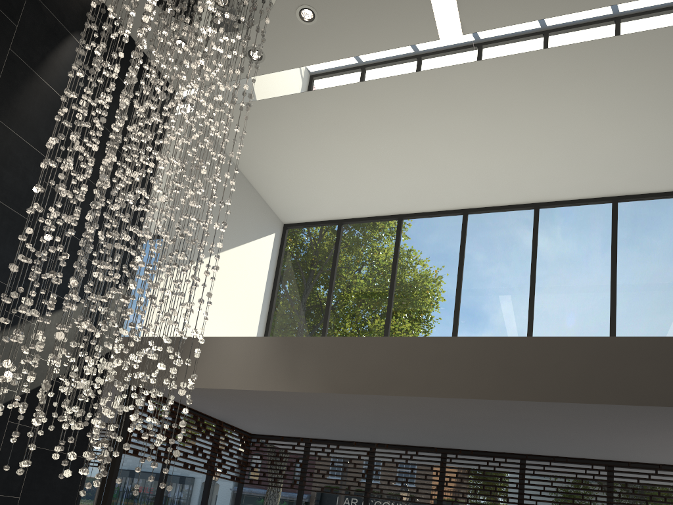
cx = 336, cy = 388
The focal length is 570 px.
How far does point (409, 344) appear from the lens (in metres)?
4.56

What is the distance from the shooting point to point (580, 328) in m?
6.40

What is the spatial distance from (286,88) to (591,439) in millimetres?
4503

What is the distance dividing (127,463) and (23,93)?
127 inches

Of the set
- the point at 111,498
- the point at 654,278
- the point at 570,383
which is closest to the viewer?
the point at 570,383

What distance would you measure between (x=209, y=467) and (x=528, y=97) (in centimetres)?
517

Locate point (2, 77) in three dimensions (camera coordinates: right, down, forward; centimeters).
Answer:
(-246, -228, 417)

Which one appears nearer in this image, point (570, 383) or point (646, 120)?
point (570, 383)

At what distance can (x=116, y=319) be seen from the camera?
3.51 meters

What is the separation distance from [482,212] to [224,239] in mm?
3278

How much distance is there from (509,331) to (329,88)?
330cm

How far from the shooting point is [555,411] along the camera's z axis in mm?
4267

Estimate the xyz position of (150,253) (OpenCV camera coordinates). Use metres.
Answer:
(-1.31, -0.96, 4.01)

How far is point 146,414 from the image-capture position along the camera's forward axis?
5.71 metres

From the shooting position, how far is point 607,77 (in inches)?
200

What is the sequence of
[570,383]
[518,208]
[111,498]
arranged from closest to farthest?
1. [570,383]
2. [111,498]
3. [518,208]

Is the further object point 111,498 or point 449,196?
point 449,196

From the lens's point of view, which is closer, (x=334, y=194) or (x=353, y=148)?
(x=353, y=148)

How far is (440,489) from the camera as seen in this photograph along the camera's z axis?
21.1 feet

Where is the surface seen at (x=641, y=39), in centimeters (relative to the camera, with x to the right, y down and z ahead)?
(251, -288, 466)

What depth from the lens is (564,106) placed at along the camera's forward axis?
5461mm

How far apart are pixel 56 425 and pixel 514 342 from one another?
3756mm

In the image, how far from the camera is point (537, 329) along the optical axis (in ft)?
21.5
